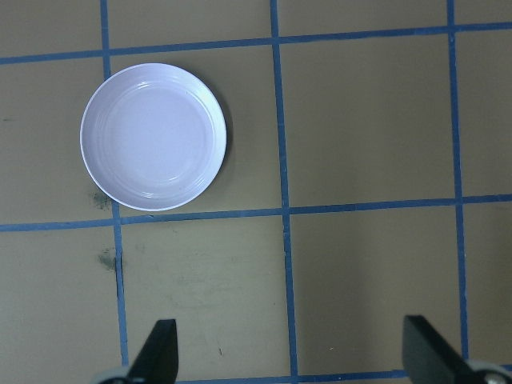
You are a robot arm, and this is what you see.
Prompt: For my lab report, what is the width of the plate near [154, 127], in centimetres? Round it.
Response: 20 centimetres

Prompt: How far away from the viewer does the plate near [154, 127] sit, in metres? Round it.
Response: 0.52 metres

